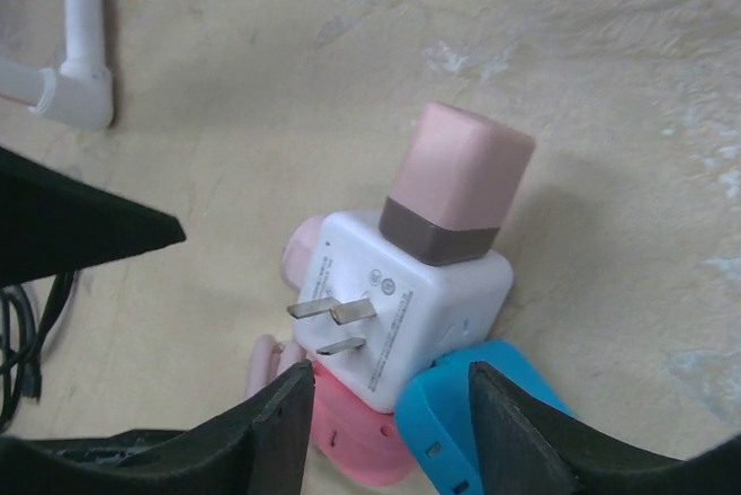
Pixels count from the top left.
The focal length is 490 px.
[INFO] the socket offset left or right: Right: 0.5 cm
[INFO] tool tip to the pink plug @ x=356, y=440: 3.3 cm
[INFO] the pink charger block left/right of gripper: Right
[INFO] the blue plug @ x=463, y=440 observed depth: 13.6 cm
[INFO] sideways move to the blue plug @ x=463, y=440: Right: 2.0 cm
